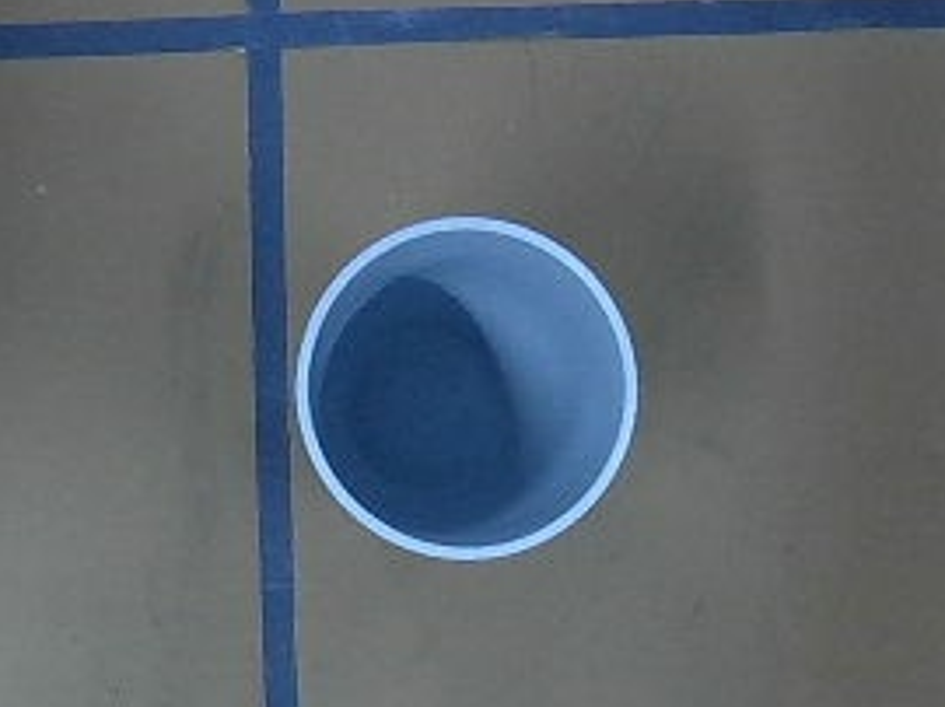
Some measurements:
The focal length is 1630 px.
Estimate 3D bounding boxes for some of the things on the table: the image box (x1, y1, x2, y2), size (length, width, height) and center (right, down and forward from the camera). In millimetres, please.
blue plastic cup: [298, 217, 640, 560], [79, 75, 95], [-6, 13, 435] mm

